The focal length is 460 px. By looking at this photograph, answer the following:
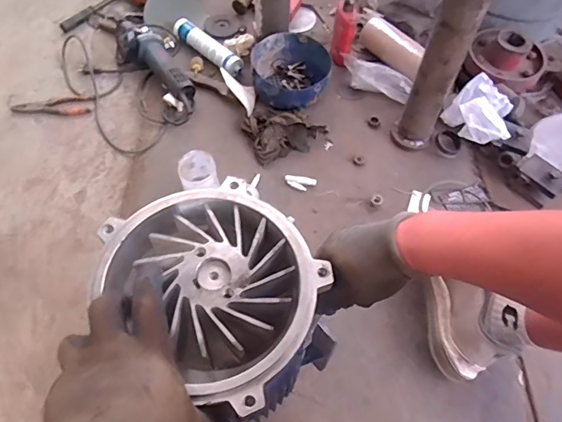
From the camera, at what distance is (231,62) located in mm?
1169

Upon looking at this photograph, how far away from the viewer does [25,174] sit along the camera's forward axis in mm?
1053

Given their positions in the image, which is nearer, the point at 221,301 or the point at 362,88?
the point at 221,301

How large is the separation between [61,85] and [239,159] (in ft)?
1.71

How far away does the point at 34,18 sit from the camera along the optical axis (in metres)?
1.31

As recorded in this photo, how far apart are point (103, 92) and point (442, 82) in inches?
32.26

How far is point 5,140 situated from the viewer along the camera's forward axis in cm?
109.0

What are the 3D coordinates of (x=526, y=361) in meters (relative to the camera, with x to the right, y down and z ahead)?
(0.452, 0.277, 0.843)

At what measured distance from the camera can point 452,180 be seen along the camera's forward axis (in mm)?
1055

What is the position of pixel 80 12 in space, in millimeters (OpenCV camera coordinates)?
(-566, -561, 1293)

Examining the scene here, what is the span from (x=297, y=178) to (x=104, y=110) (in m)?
0.53

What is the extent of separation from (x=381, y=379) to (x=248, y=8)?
1068mm

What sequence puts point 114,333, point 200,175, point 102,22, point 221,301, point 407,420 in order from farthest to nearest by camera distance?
point 102,22
point 200,175
point 407,420
point 221,301
point 114,333

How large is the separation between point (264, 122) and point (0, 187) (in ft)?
2.02

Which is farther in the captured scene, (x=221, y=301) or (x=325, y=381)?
(x=325, y=381)

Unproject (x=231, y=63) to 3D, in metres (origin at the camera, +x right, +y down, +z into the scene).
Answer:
(-0.127, -0.375, 1.168)

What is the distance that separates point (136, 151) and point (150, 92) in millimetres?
181

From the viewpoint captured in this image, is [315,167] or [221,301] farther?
[315,167]

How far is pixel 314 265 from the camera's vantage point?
1.349 feet

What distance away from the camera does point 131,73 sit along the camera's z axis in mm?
1213

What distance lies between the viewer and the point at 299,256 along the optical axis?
410mm

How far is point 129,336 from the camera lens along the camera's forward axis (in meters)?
0.34

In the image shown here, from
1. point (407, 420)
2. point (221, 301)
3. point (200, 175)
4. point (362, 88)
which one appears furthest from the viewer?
point (362, 88)
